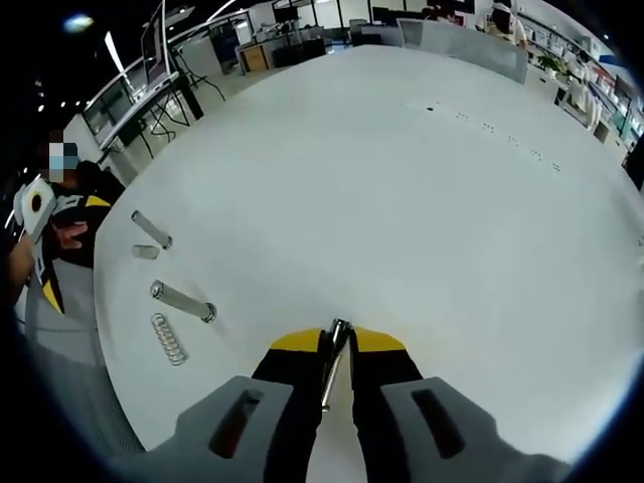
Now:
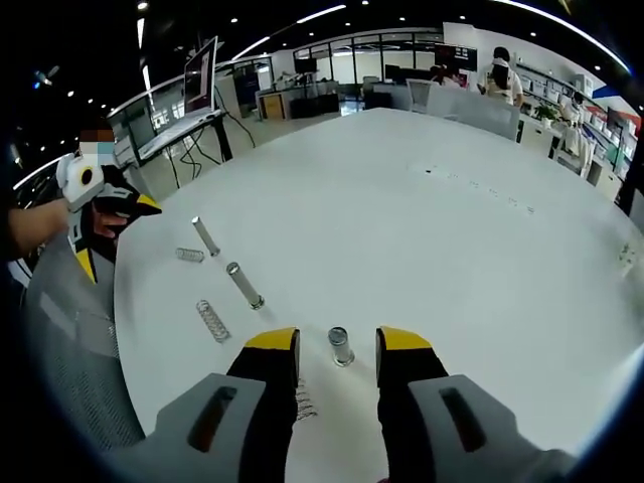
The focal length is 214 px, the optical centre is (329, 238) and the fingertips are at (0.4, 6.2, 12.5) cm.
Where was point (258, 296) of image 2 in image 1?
[208, 307]
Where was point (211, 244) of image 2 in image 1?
[161, 235]
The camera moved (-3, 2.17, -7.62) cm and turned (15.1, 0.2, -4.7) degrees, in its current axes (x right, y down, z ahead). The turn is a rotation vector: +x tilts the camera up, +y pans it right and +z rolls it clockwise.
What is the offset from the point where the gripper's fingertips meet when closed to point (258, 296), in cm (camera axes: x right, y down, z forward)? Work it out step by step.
In image 1: (208, 307)
Lens distortion: too large to triangulate
Estimated depth ~ 19.4 cm
Right of the camera ~ -6.9 cm
Down from the camera ~ 5.6 cm
Offset = (right, down, depth) - fingertips = (-6.9, 5.6, 19.4) - (0.4, 6.2, 12.5) = (-7.3, -0.6, 6.9) cm
Between the fingers? no
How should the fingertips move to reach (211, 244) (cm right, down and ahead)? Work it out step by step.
In image 1: (161, 235)
Lens distortion: too large to triangulate
Estimated depth ~ 25.1 cm
Right of the camera ~ -15.5 cm
Down from the camera ~ 0.7 cm
Offset = (right, down, depth) - fingertips = (-15.5, 0.7, 25.1) - (0.4, 6.2, 12.5) = (-15.9, -5.5, 12.6) cm
Between the fingers? no
